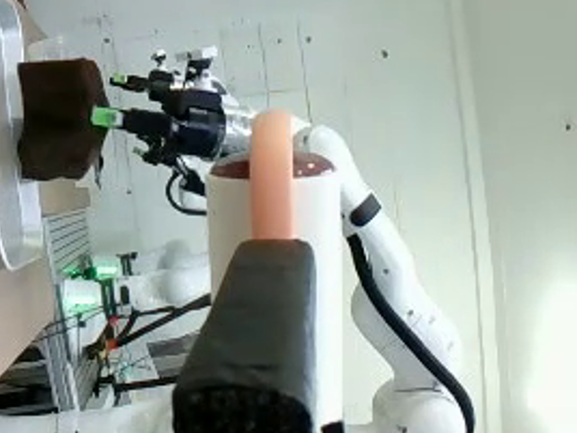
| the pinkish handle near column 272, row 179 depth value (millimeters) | 182 |
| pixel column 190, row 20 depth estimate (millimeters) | 3958 |
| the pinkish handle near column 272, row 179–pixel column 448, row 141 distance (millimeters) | 3991 |
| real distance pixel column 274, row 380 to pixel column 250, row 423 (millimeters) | 7 |
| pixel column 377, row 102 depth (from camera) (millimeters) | 4031 |
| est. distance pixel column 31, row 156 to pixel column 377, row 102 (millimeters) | 3195 |
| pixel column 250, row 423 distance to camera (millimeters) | 104 |
